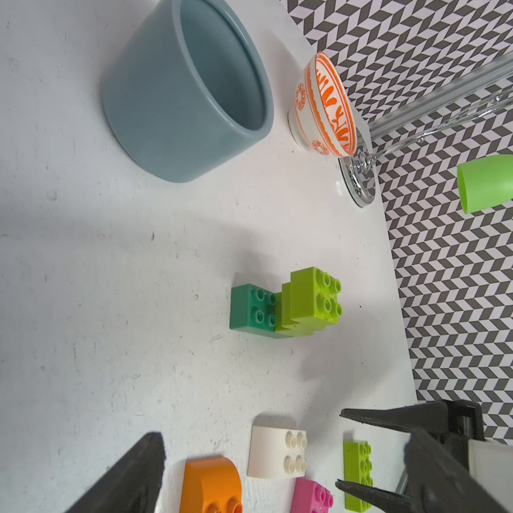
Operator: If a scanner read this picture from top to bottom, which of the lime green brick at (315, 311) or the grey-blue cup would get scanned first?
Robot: the grey-blue cup
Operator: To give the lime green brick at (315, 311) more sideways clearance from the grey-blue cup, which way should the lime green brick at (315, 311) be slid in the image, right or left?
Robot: right
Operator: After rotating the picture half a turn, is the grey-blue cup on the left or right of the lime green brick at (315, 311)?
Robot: right
